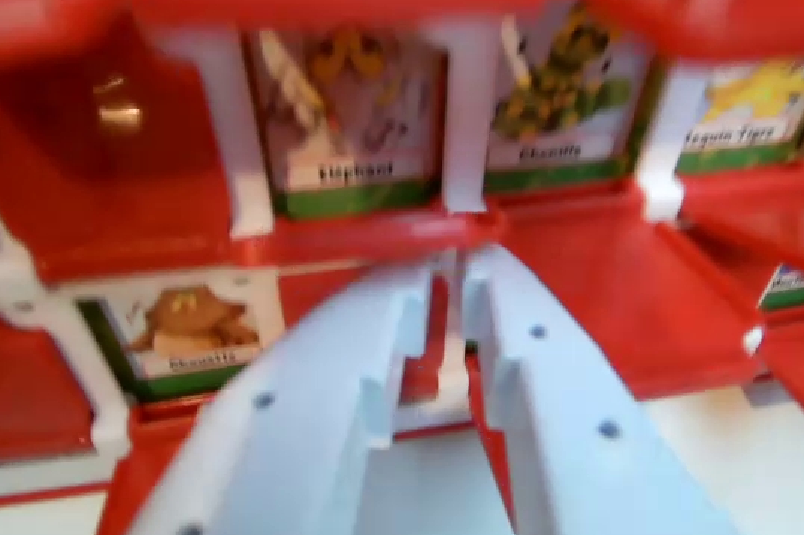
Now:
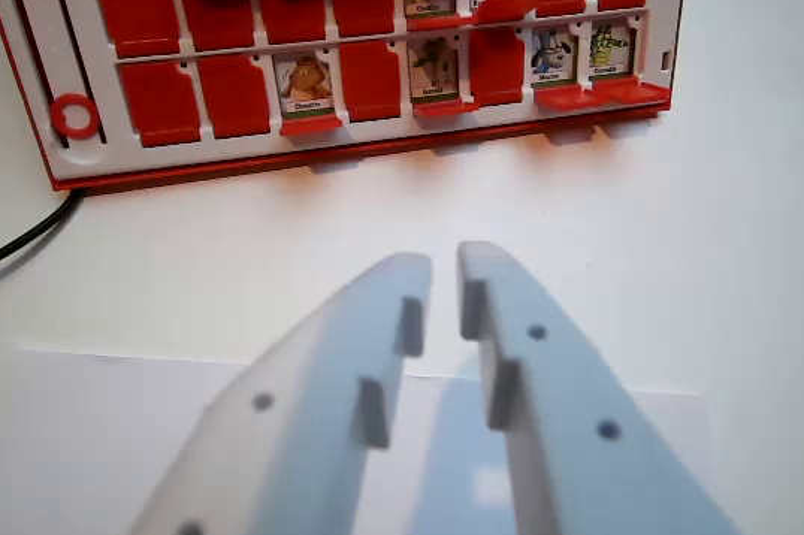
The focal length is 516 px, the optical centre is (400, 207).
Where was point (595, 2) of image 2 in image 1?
out of view
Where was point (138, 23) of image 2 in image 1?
out of view
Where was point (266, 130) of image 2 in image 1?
[84, 445]
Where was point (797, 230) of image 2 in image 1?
out of view
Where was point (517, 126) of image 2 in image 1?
hidden
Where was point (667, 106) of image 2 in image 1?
out of view
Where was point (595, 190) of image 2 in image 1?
out of view
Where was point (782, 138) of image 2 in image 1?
out of view
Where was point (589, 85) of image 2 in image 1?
out of view
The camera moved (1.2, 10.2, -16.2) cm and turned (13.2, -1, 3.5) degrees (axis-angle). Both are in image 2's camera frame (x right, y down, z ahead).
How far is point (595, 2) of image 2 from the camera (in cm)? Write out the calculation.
Match in image 1: out of view, so can't triangulate
Depth ≈ 24.8 cm
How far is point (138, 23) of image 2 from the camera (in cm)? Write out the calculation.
Match in image 1: out of view, so can't triangulate
Depth ≈ 21.6 cm
